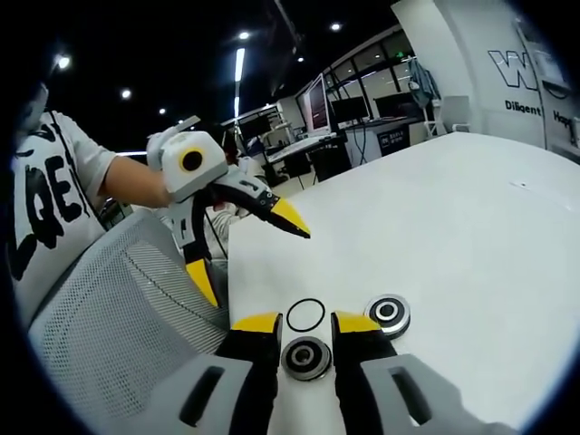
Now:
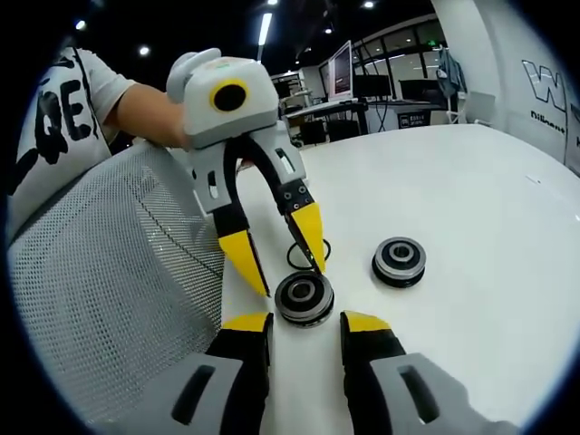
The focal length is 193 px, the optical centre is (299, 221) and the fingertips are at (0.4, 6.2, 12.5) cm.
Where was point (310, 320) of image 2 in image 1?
[312, 378]
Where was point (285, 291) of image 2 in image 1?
[288, 356]
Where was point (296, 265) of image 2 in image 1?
[295, 328]
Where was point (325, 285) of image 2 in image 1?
[322, 348]
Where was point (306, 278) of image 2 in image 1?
[305, 344]
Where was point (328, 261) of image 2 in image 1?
[322, 323]
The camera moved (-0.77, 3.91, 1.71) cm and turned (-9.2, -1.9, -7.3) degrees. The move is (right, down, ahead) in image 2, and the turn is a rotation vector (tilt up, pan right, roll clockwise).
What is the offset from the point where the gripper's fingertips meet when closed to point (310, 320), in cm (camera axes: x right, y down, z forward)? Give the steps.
In image 1: (312, 378)
Lens distortion: too large to triangulate
Depth by eye ≈ 11.7 cm
Right of the camera ≈ 0.7 cm
Down from the camera ≈ 6.6 cm
Offset = (right, down, depth) - fingertips = (0.7, 6.6, 11.7) - (0.4, 6.2, 12.5) = (0.3, 0.4, -0.8) cm
Would the fingertips close on that exact spot? yes
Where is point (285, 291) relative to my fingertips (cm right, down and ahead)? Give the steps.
In image 1: (288, 356)
Lens distortion: too large to triangulate
Depth by eye ≈ 13.5 cm
Right of the camera ≈ -1.1 cm
Down from the camera ≈ 5.1 cm
Offset = (right, down, depth) - fingertips = (-1.1, 5.1, 13.5) - (0.4, 6.2, 12.5) = (-1.5, -1.1, 1.0) cm
Would the fingertips close on that exact spot? maybe
